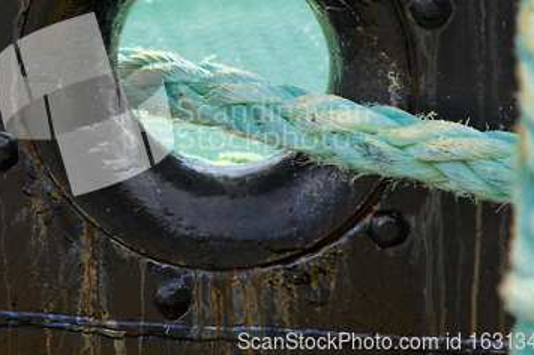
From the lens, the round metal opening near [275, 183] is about 97.5 cm away.
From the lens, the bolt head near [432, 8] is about 90.1 cm away.
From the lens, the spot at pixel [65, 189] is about 96.8 cm away.
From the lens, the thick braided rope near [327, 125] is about 92.8 cm away.
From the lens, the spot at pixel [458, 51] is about 91.1 cm away.
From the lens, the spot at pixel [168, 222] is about 96.8 cm away.
